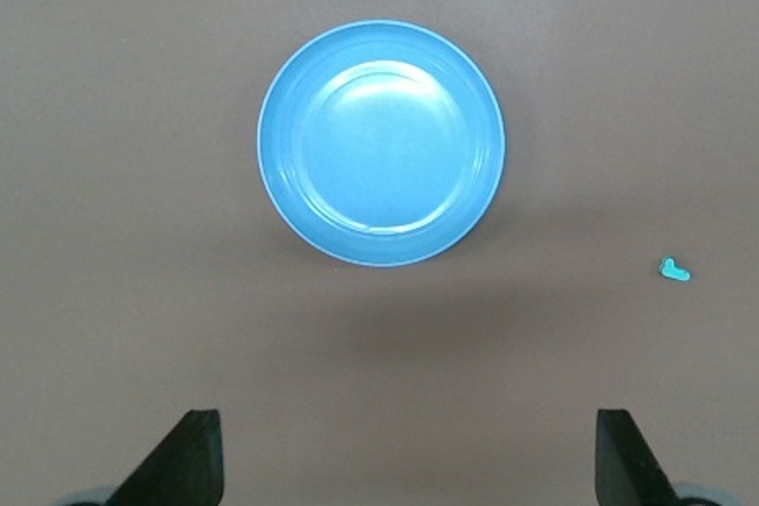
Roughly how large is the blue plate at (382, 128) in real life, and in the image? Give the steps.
Physical size ≈ 19.8 cm
Edge pixels: (381, 20), (381, 266)
Size in pixels = 266 − 20 = 246 px
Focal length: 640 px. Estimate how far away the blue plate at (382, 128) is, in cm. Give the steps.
Distance from the camera = focal length × physical size ÷ size in pixels = 640 × 19.8 ÷ 246 = 51.5 cm
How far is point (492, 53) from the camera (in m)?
0.523
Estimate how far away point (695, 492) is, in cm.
58.2
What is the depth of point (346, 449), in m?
0.568
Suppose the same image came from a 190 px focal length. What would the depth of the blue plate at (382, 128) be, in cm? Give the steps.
Distance from the camera = focal length × physical size ÷ size in pixels = 190 × 19.8 ÷ 246 = 15.3 cm
